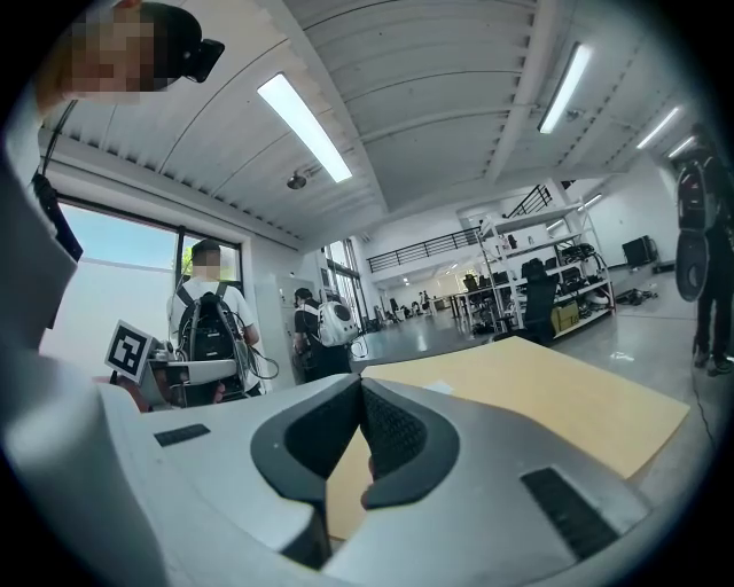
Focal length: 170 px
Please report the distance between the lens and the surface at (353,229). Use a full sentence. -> In this image, the depth of the surface at (353,229) is roughly 2.91 meters.
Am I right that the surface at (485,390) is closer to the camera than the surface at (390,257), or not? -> Yes
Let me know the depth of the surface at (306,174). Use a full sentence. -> The distance between the lens and the surface at (306,174) is 1.76 meters.
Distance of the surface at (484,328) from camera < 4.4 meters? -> Yes
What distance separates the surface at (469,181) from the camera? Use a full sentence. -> The surface at (469,181) has a depth from the camera of 2.36 meters.
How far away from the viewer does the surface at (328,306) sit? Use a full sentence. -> In this image, the depth of the surface at (328,306) is roughly 1.57 meters.
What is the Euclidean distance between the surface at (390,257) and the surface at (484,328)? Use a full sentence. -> Measured in 3D, the distance from the surface at (390,257) to the surface at (484,328) is 3.31 meters.
